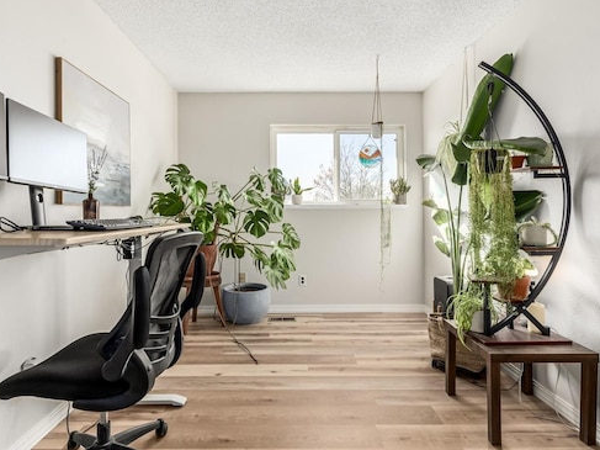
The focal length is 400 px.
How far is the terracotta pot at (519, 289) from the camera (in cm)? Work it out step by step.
Edge pixels: (522, 276), (522, 301)
Real span ≈ 12.7 cm
Span in the image = 301 − 276 = 25 px
Distance = focal length × real span / span in the image = 400 × 12.7 / 25 = 203.2 cm
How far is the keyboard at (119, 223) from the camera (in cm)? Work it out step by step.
Edge pixels: (66, 224), (161, 220)
Real span ≈ 34.9 cm
Span in the image = √((161 − 66)² + (224 − 220)²) = 95 px
Distance = focal length × real span / span in the image = 400 × 34.9 / 95 = 146.9 cm
